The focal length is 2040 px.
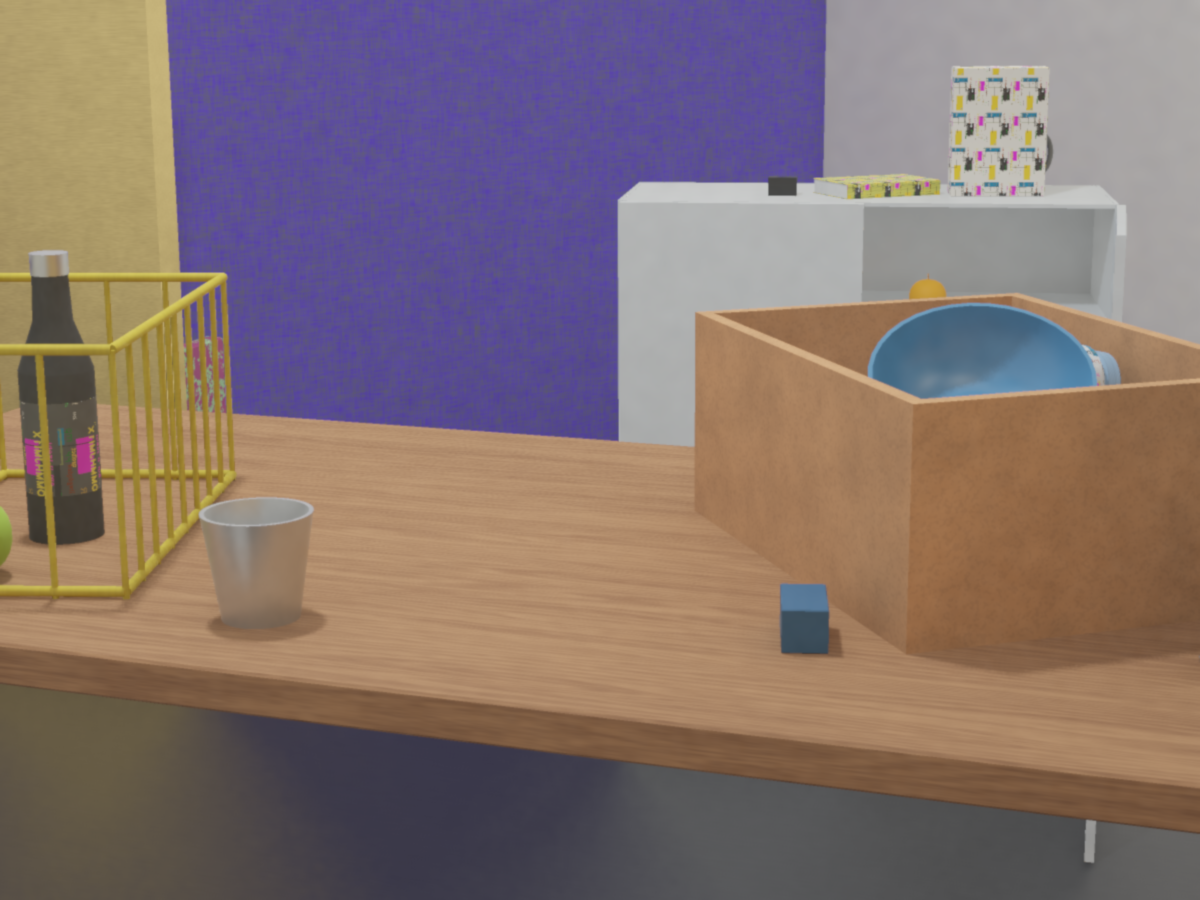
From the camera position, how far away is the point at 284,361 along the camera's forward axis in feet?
16.94

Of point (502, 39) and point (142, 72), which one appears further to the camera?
point (502, 39)

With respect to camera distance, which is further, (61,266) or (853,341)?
(853,341)

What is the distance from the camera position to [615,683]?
1.30 metres

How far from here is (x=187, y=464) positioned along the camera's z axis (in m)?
1.90

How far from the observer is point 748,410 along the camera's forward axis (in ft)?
5.22

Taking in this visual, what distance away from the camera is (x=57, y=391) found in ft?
5.26

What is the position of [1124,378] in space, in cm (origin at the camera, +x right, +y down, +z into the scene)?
(41.3, -5.6, 160.3)

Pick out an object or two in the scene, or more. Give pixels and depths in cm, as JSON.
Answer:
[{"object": "bottle", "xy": [63, 414], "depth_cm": 161.0}]

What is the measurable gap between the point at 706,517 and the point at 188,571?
16.90 inches

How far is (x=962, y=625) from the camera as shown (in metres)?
1.36

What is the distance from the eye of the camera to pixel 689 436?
11.248ft

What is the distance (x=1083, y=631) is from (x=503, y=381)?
4248 mm

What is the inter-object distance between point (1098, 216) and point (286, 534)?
2409mm

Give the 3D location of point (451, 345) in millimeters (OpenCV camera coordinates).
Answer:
(-398, -280, 5463)

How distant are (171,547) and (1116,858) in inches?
77.33

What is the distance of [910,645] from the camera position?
135.4 cm

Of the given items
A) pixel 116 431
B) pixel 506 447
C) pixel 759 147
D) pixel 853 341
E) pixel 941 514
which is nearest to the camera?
pixel 941 514
